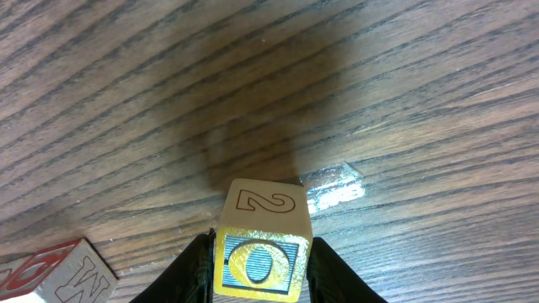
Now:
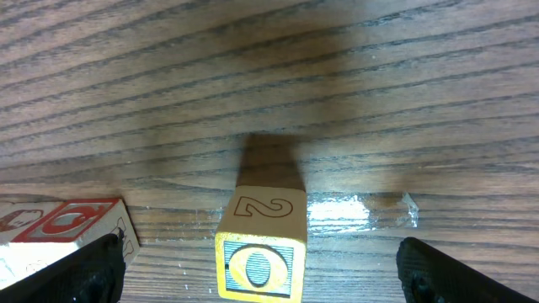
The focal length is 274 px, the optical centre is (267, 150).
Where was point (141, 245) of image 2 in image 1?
[118, 277]
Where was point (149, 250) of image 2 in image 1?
[127, 280]
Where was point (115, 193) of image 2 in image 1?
[77, 234]
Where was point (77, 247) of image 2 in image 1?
[39, 295]
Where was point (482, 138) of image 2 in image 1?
[397, 90]
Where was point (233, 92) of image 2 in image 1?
[147, 109]
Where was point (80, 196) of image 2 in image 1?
[46, 245]
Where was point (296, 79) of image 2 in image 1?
[199, 82]
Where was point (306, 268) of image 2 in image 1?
hidden
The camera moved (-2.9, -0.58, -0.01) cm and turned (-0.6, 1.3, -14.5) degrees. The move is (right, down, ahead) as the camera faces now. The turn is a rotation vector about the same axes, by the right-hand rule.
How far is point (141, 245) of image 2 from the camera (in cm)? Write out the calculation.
Match in image 1: (118, 277)
Lens distortion: small
Corrected for the turn = (118, 277) rotated by (0.6, -1.3, 14.5) degrees = (83, 233)
Shift in x = 83 - 141 = -58 px
Pixels from centre = 83 - 267 = -184 px
Depth = (focal length * move right - pixels from centre * move ahead) / shift = (274 * (-2.9) - (-184) * (-0.01)) / (-58) = (-794.6 - 1.84) / (-58) = -796.44 / (-58) = 13.7 cm
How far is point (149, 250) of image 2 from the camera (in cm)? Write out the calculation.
Match in image 1: (127, 280)
Lens distortion: small
Corrected for the turn = (127, 280) rotated by (0.6, -1.3, 14.5) degrees = (92, 238)
Shift in x = 92 - 149 = -57 px
Pixels from centre = 92 - 267 = -175 px
Depth = (focal length * move right - pixels from centre * move ahead) / shift = (274 * (-2.9) - (-175) * (-0.01)) / (-57) = (-794.6 - 1.75) / (-57) = -796.35 / (-57) = 14.0 cm
